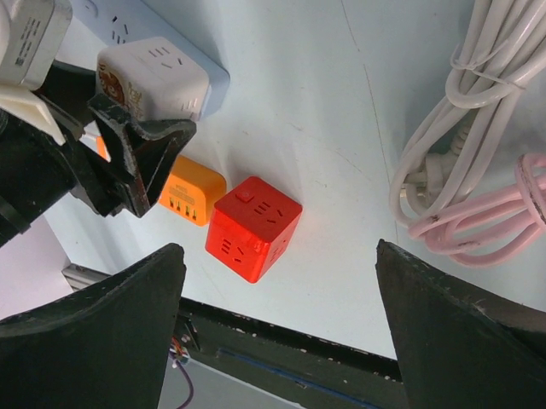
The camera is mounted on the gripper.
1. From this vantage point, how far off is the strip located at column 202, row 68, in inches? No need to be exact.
11 in from the camera.
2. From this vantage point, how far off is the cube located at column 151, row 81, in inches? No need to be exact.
10 in from the camera.
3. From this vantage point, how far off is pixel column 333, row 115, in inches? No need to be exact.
11 in from the camera.
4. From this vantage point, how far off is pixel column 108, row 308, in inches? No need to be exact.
3 in from the camera.
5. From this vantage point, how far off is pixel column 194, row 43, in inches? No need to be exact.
12 in from the camera.
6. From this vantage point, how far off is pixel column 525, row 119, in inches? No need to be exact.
8 in from the camera.
